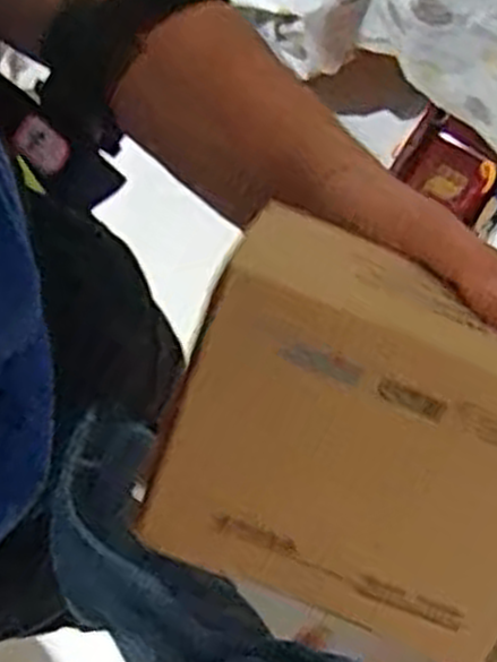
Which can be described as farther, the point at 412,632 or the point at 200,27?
the point at 200,27

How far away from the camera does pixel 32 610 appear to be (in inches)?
26.62

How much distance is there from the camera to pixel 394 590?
33.1cm

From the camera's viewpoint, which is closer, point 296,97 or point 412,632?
point 412,632

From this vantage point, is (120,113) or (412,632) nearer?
(412,632)

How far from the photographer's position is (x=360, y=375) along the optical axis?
0.30 metres

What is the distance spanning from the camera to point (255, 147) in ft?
1.28

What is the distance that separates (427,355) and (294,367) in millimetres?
45

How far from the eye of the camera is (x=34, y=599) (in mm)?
681

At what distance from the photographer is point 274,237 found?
1.033ft

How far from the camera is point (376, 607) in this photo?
336mm

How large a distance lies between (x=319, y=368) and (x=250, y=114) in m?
0.14

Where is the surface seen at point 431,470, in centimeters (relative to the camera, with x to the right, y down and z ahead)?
(6.3, 4.8, 30.8)

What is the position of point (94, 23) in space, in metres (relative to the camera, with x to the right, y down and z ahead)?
(-0.065, -0.132, 0.397)

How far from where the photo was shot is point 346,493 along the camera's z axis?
321 mm

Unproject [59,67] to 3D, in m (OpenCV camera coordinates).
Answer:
(-0.083, -0.118, 0.418)

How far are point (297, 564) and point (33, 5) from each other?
26.3 centimetres

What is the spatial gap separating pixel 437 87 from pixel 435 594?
2.917 feet

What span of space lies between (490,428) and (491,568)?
6.0cm

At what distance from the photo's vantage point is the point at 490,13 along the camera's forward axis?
95.7 cm
